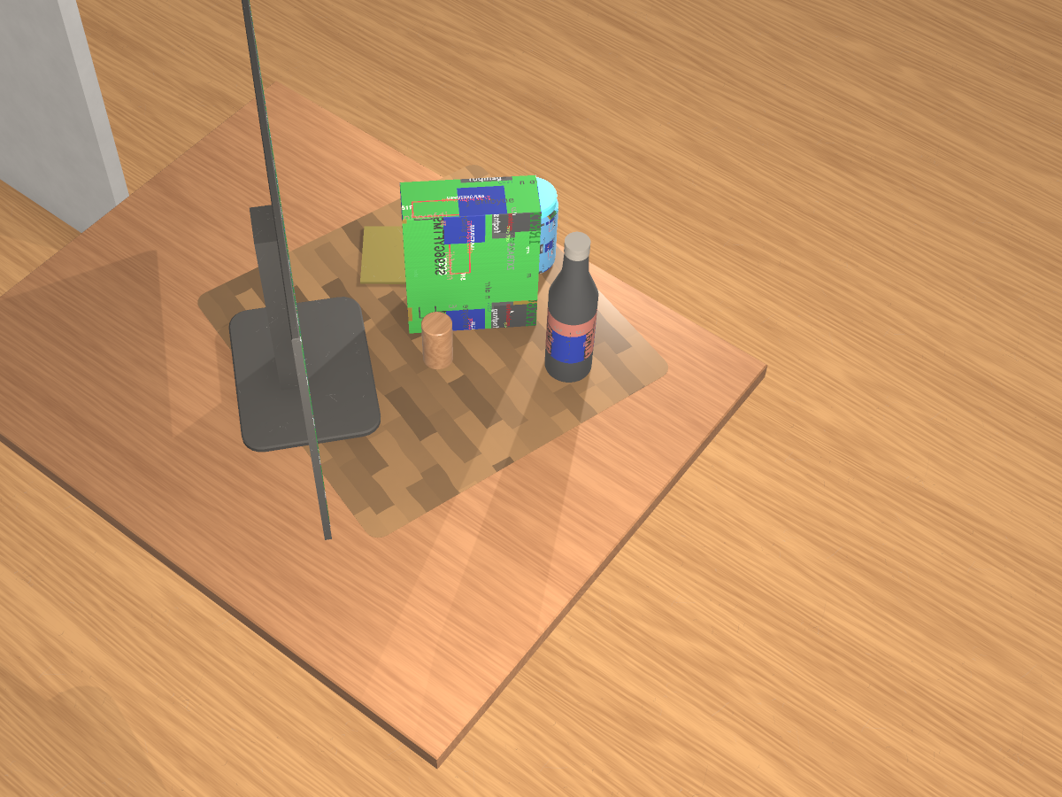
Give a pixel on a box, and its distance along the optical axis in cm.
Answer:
(472, 251), 180.6 cm

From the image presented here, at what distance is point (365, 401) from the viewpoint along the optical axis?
1.85 m

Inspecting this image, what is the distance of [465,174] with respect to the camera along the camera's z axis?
6.863ft

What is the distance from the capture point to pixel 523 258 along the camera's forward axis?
71.87 inches

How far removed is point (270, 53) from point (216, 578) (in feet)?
6.39

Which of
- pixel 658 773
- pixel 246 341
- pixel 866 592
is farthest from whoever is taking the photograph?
pixel 866 592

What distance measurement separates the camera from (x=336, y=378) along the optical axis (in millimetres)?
1865

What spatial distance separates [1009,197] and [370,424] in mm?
1868

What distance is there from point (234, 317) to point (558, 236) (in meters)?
1.25

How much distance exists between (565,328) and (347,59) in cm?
177.0

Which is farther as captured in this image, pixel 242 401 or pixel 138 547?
pixel 138 547

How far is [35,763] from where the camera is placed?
2382mm

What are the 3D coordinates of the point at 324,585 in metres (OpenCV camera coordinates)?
(-0.236, 0.213, 1.706)

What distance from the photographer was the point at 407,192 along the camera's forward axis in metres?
1.77

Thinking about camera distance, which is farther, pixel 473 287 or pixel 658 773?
pixel 658 773

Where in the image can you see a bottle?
(572, 313)

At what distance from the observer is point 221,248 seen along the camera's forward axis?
78.73 inches

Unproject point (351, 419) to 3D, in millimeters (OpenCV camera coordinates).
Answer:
(-219, 25, 1830)

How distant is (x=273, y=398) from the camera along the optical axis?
1845mm
